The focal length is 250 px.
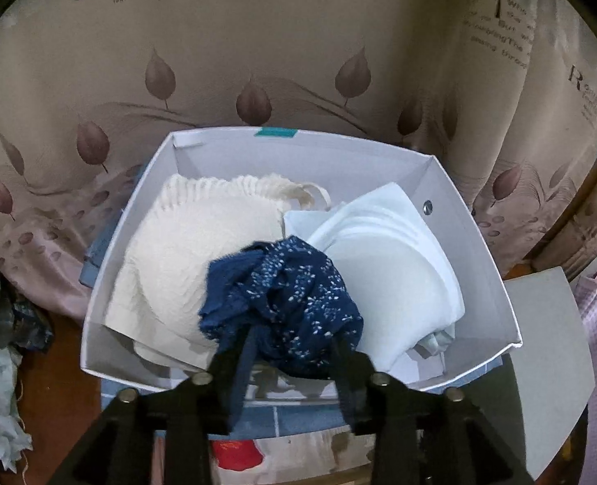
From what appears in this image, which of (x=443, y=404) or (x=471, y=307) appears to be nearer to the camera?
(x=443, y=404)

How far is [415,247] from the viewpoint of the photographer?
183 millimetres

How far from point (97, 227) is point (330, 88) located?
0.489 m

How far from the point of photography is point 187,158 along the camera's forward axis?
9.41 inches

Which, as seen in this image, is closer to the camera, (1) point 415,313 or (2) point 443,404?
(2) point 443,404

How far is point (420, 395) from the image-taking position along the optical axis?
0.225ft

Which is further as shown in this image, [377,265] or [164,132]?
[164,132]

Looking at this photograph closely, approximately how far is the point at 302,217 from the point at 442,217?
16.0 centimetres

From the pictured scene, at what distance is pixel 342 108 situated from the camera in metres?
0.375

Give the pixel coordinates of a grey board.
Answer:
[549, 341]

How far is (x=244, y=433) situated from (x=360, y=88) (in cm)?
45.9

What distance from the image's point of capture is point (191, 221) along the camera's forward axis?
138 millimetres

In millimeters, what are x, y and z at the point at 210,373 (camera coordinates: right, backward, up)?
(-31, -77, -46)

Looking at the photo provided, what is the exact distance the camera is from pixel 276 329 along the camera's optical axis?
116mm

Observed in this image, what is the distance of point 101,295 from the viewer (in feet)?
0.371

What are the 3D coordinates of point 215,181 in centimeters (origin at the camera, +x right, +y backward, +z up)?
(-5.6, -16.4, 4.2)

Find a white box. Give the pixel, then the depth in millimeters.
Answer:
(480, 242), 184 millimeters

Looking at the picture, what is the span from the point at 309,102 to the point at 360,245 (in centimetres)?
29.2

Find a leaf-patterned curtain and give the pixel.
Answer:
[254,62]

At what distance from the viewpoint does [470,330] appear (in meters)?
0.185
